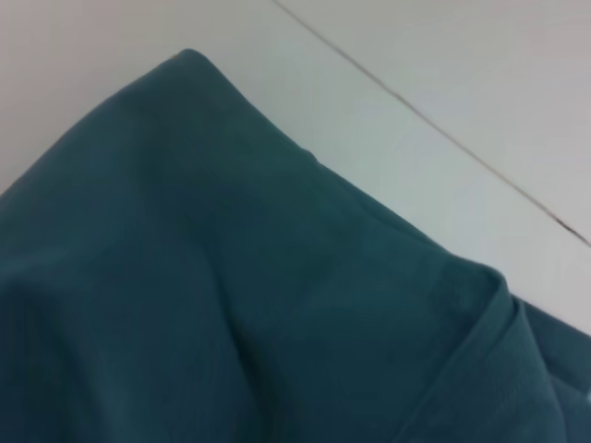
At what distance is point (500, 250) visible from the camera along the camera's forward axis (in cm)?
28.8

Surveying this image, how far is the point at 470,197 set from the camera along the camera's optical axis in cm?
30.0

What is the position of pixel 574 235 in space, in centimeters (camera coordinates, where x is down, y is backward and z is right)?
(0.7, -30.8, 14.9)

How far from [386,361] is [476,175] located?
0.139 metres

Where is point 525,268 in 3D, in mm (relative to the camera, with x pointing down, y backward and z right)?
(23, -287, 114)

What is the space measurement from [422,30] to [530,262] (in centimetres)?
16.5

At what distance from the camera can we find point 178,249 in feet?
0.729

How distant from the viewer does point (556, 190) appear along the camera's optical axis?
321mm

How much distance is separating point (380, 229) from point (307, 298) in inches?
2.05

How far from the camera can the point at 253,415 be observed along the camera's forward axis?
0.654 feet

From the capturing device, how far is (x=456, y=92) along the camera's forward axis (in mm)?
340

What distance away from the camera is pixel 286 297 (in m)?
0.220

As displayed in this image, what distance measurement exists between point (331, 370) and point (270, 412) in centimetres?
2.7

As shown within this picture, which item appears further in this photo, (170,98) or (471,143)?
(471,143)

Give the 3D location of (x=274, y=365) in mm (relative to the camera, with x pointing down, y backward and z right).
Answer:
(52, -205, -10)

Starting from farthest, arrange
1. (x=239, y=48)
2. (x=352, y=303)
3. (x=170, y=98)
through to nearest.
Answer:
(x=239, y=48), (x=170, y=98), (x=352, y=303)

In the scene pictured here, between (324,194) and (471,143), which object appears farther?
(471,143)

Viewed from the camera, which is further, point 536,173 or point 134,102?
point 536,173

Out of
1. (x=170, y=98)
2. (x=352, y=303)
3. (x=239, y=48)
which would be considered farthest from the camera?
(x=239, y=48)

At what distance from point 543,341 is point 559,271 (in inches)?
1.92

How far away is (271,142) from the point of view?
26.2cm

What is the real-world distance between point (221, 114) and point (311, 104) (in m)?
0.060

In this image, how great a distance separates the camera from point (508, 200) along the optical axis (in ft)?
1.007
